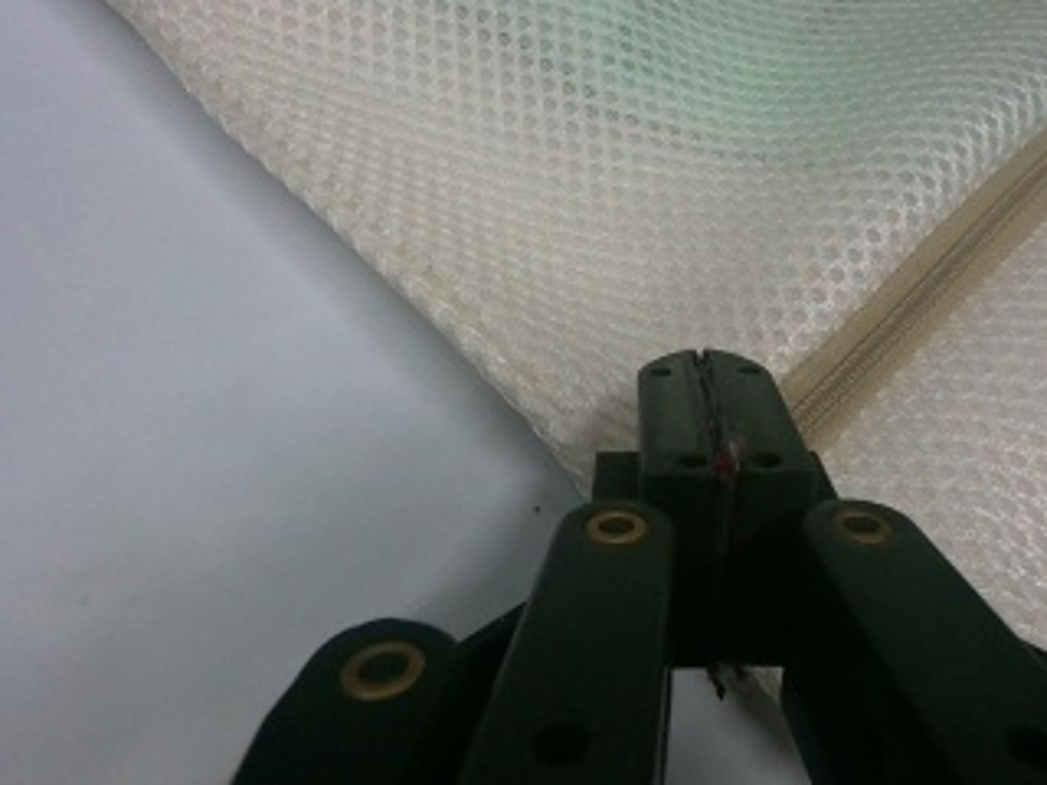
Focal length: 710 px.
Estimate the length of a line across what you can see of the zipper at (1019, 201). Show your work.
Physical size ≈ 1.3 cm
Opposite edges: (995, 176), (1039, 221)
Size in the image = √((1039 - 995)² + (221 - 176)²) = 63 px
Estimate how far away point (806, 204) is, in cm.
13.7
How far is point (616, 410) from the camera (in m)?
0.099
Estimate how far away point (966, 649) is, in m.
0.055
